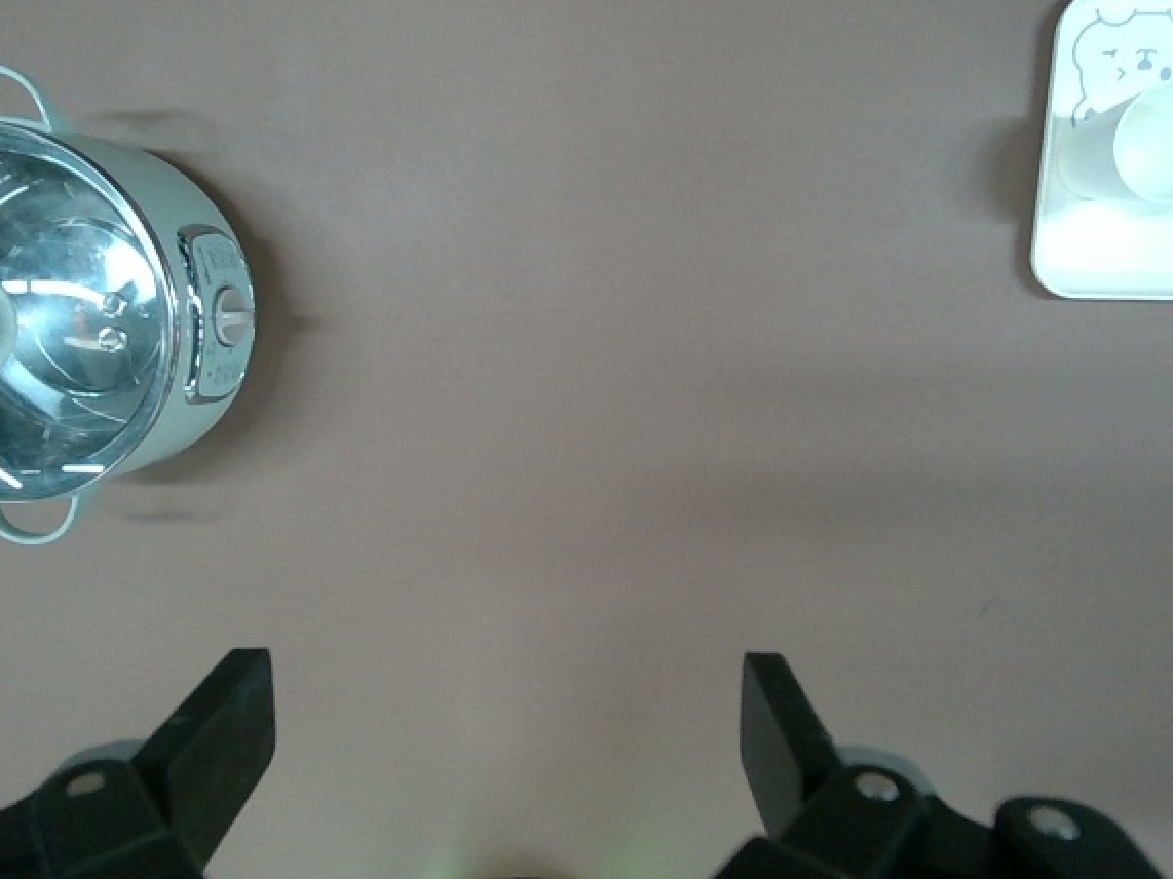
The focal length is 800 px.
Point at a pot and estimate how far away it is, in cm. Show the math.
Pixel: (72, 292)
Edge pixels: (73, 134), (73, 522)
Size in the image = 522 - 134 = 388 px
Actual size ≈ 25.3 cm
Distance from the camera = focal length · actual size / size in the image = 800 · 25.3 / 388 = 52.2 cm
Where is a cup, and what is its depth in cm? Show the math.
Pixel: (1141, 150)
Edge pixels: (1132, 97), (1132, 196)
Size in the image = 196 - 97 = 99 px
Actual size ≈ 6.1 cm
Distance from the camera = focal length · actual size / size in the image = 800 · 6.1 / 99 = 49.3 cm
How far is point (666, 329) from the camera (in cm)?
61.7
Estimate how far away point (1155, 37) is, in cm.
56.7
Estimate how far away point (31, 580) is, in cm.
67.2
